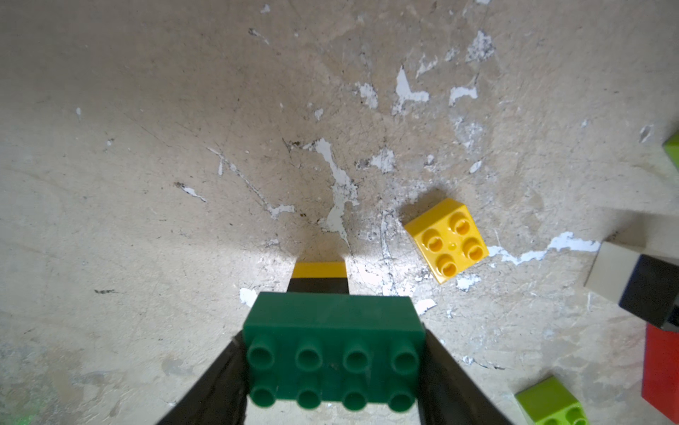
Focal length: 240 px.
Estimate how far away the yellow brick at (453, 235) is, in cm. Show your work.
Physical span ≈ 3.1 cm
Opposite edges: (422, 254), (474, 223)
Span in pixels = √((474 - 422)² + (254 - 223)²) = 61 px
Depth = focal length · physical span / span in pixels = 240 · 3.1 / 61 = 12.2 cm
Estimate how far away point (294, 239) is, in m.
0.148
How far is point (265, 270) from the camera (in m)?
0.152
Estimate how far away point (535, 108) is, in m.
0.135
